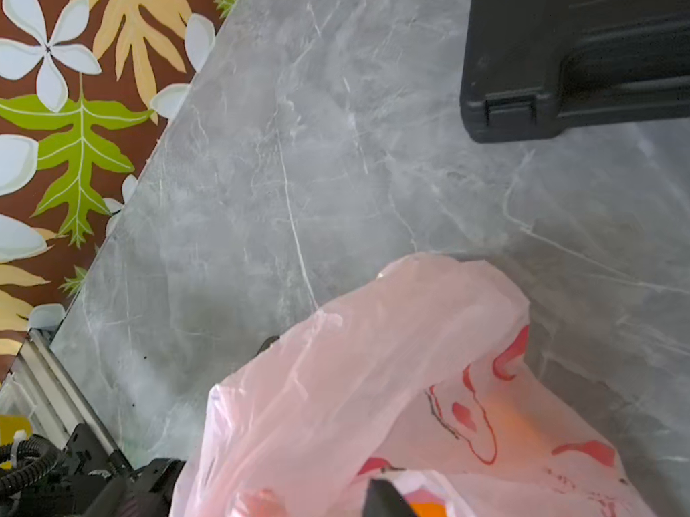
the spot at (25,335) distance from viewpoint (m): 0.63
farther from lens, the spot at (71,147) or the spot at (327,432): spot at (71,147)
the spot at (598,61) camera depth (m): 0.38
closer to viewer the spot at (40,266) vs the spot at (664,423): spot at (664,423)
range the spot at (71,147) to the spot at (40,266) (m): 0.18
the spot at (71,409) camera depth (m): 0.55
